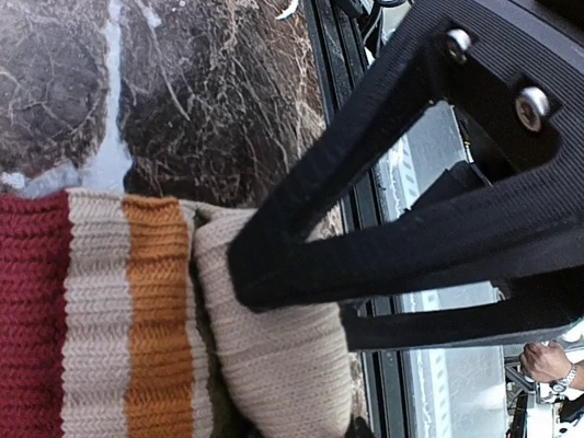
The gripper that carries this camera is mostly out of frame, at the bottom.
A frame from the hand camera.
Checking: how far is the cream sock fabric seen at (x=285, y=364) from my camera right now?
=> ~3.0 in
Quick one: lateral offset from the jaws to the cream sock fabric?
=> Left 0.2 in
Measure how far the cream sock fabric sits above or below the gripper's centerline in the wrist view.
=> Up 1.1 in
